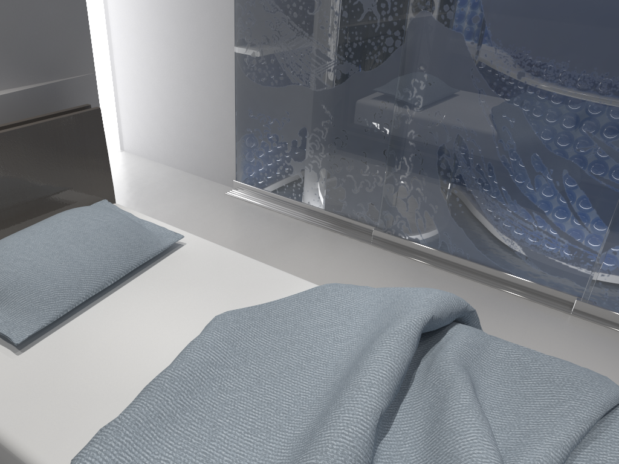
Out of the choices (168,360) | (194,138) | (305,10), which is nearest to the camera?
(168,360)

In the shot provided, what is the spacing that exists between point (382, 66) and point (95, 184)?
4.75ft

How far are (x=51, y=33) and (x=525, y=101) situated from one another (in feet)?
6.50

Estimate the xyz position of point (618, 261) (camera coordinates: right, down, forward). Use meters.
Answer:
(1.35, 0.13, 2.34)

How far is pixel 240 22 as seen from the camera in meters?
2.97

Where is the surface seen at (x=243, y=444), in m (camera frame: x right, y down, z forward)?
(-0.15, 0.49, 1.23)

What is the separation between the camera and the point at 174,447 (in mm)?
1195

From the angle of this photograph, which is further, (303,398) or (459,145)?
(459,145)

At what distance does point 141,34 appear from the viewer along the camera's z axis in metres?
3.44

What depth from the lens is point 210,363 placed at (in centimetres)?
140

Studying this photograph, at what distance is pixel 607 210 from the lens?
231 cm

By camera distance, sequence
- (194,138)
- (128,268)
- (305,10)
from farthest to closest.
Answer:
(194,138), (305,10), (128,268)

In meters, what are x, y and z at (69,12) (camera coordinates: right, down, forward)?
(-0.97, -0.89, 2.17)

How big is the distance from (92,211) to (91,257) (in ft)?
0.81

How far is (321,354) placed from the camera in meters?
1.51

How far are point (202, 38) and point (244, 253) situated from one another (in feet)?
4.42

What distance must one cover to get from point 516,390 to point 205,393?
808 millimetres

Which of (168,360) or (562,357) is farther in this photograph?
(562,357)

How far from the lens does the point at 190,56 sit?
3289 mm

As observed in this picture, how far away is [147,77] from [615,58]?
8.94 ft

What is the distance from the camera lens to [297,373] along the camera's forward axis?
144 cm

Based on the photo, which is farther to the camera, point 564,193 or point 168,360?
point 564,193

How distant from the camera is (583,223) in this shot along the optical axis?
2.38m
